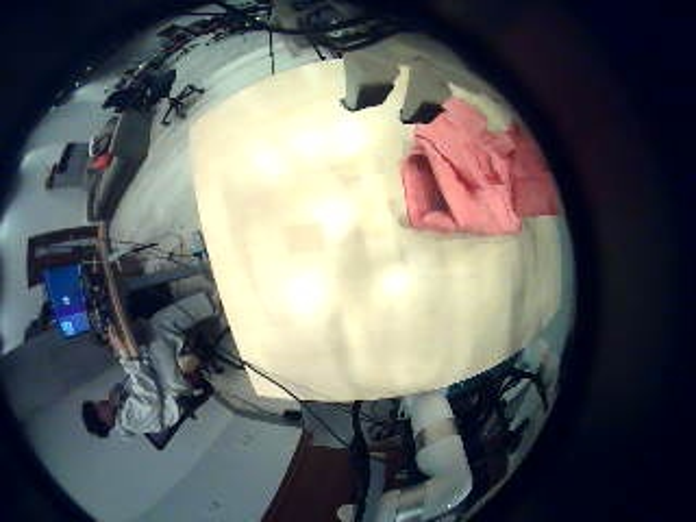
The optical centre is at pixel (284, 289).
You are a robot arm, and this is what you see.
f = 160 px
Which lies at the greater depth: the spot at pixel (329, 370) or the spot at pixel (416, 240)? the spot at pixel (329, 370)
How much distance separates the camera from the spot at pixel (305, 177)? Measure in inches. 9.1 inches
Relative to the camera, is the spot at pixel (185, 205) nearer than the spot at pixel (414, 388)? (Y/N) N
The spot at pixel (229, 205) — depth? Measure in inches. 11.4 inches
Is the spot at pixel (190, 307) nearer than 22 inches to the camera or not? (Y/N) N
